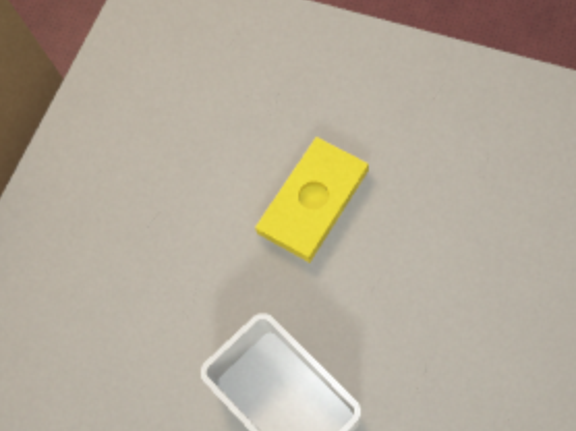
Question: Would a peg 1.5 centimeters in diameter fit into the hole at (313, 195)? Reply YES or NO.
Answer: YES

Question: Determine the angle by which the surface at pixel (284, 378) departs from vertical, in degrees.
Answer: 90 degrees

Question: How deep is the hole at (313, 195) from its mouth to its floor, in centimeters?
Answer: 0.8 centimeters

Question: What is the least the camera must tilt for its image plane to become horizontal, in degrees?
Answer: 24 degrees

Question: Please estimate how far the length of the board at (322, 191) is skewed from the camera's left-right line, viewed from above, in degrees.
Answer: 58 degrees

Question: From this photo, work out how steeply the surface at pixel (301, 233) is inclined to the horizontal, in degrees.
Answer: 0 degrees

